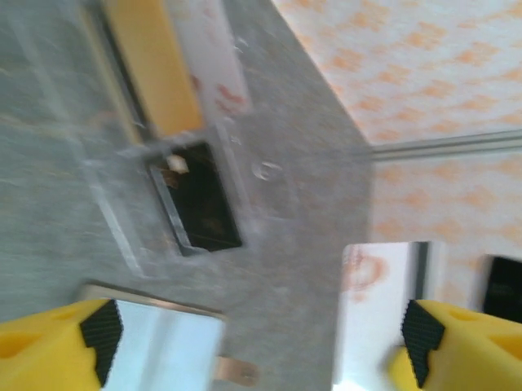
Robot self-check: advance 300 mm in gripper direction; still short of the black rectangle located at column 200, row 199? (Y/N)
N
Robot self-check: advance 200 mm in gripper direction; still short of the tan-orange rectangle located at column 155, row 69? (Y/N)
N
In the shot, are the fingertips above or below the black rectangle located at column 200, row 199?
below
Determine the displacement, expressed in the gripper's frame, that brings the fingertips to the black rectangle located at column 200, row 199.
left by 4.6 cm / down by 3.4 cm / forward by 14.3 cm
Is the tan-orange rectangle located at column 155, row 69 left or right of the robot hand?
left
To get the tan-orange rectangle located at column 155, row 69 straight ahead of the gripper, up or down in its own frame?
up
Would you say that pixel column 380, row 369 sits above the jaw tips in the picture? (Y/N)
N
